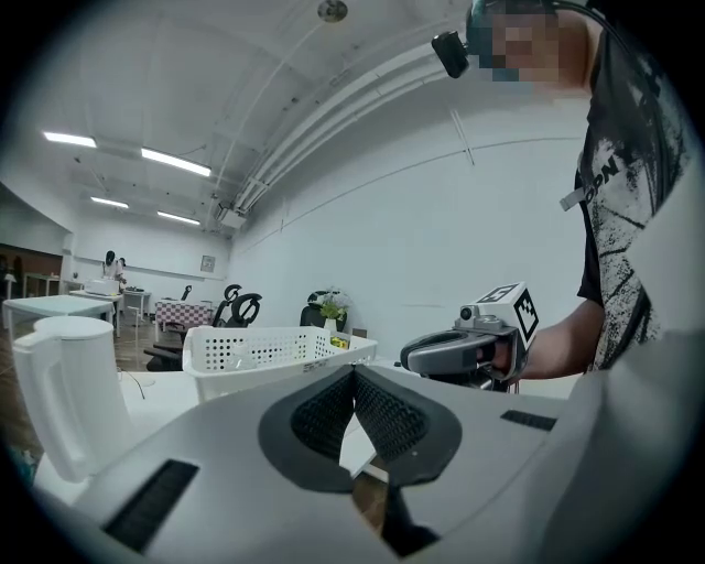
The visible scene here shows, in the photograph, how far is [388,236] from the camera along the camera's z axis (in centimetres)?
124.9

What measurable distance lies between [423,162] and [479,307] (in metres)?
1.394

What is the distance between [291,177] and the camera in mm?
2553

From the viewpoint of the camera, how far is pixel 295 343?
0.475 meters

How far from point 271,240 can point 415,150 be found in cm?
251.6

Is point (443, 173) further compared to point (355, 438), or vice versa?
point (443, 173)

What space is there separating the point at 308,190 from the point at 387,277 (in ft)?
5.735

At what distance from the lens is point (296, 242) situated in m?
2.110

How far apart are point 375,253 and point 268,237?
2.372m

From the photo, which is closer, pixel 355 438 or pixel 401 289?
pixel 355 438

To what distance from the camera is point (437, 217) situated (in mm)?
1015

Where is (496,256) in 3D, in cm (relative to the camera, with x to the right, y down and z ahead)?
(82.4, -16.3, 77.6)

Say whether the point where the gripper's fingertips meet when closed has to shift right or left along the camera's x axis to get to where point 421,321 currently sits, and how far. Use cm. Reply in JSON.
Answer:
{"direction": "right", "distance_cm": 44.0}

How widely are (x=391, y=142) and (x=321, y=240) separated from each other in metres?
1.239

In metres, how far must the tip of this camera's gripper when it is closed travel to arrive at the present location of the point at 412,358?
0.074

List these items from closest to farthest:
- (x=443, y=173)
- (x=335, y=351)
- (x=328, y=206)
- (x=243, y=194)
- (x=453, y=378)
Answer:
(x=453, y=378), (x=335, y=351), (x=443, y=173), (x=328, y=206), (x=243, y=194)

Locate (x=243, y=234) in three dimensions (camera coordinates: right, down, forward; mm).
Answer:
(-3070, -1428, 4127)

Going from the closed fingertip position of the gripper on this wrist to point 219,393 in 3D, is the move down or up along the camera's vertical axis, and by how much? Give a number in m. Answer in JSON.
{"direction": "down", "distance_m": 0.061}

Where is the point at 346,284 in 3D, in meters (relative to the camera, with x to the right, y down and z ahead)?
(-0.055, 0.003, 1.473)

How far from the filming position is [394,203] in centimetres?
123.5

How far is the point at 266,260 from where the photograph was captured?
2.750 m

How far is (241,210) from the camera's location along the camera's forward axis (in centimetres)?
305.7

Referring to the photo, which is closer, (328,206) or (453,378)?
(453,378)

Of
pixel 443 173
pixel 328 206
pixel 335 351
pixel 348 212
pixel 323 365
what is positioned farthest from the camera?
pixel 328 206

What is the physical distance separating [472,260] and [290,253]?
2065mm

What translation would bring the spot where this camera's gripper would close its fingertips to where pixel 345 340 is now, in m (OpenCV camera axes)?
(-0.028, 0.102, 0.332)

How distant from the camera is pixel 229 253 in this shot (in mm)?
5252
